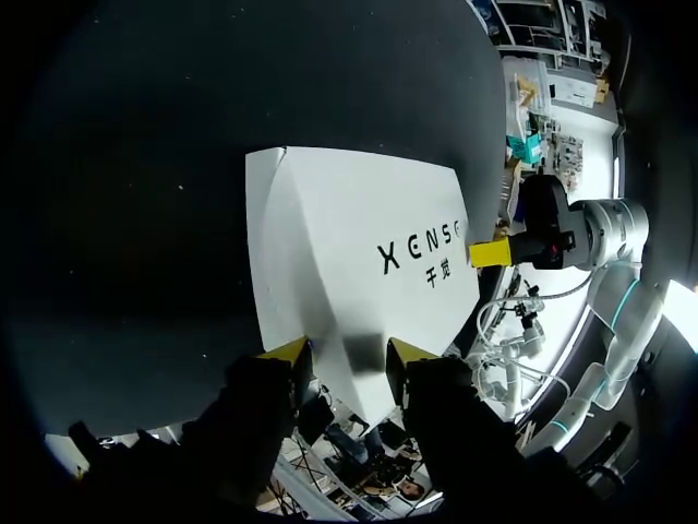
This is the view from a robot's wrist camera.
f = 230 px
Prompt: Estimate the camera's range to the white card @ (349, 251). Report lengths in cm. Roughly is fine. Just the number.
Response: 12

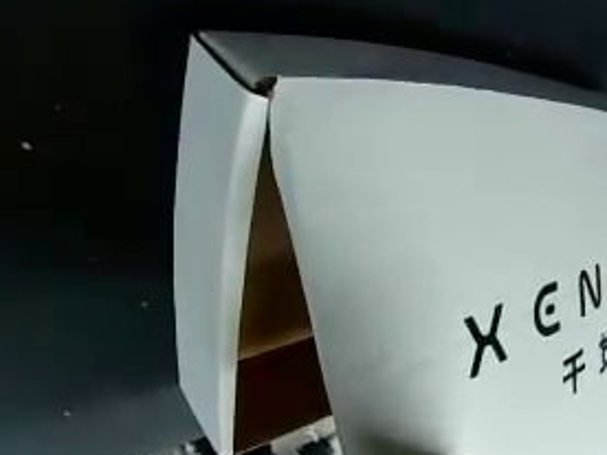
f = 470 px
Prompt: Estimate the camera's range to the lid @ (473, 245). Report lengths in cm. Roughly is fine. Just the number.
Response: 11

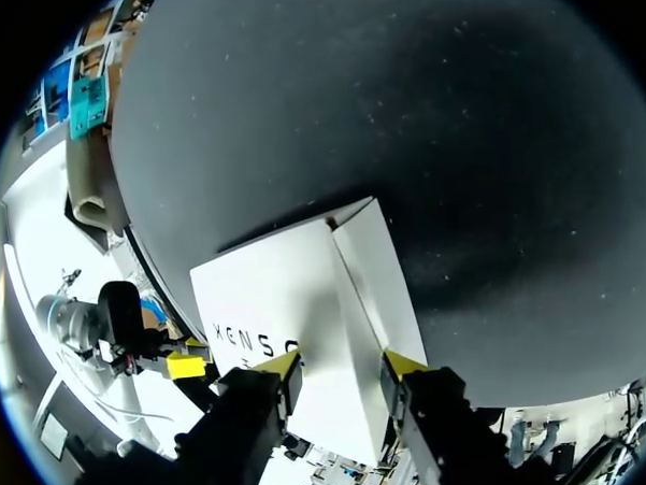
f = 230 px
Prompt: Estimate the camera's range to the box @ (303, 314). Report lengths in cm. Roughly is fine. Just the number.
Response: 11

